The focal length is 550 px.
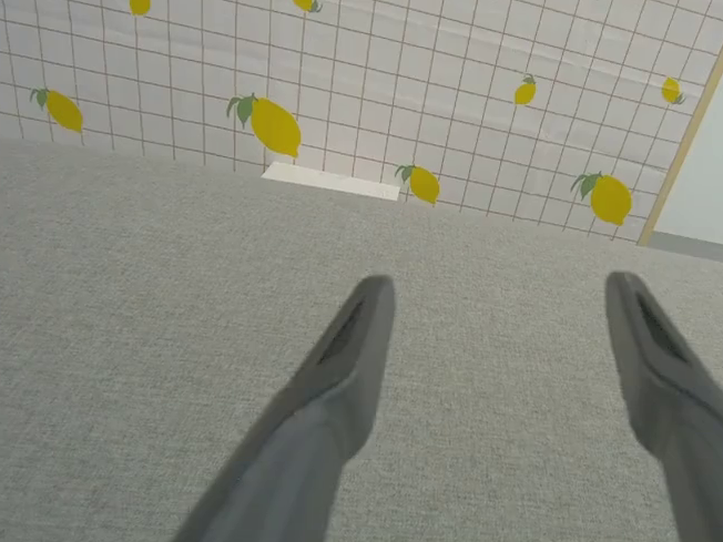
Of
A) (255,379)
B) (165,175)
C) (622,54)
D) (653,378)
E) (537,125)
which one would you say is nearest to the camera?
(653,378)

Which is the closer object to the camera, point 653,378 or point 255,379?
point 653,378

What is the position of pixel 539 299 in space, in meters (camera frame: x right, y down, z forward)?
(0.117, 0.019, 0.351)

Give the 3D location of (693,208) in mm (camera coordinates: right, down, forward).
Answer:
(727, -138, 1089)

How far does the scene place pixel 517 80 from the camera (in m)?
0.847

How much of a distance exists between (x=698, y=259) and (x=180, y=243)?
0.414 meters

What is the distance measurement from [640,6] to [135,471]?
870 millimetres

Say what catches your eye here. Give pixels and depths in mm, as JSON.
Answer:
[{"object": "lemon-print wall", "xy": [306, 39], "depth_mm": 875}]

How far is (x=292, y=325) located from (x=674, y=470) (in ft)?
0.798

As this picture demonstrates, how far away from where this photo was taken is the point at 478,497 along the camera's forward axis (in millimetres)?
229

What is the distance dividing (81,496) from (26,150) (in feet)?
1.091

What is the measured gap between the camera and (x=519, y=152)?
0.914 metres

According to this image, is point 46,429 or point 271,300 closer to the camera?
point 46,429

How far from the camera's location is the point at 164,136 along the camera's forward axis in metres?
1.010

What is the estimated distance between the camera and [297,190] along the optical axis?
0.456 meters

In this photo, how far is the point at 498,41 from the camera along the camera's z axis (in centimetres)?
82.1

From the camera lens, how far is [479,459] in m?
0.244

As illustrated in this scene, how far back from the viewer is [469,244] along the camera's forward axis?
40.9cm
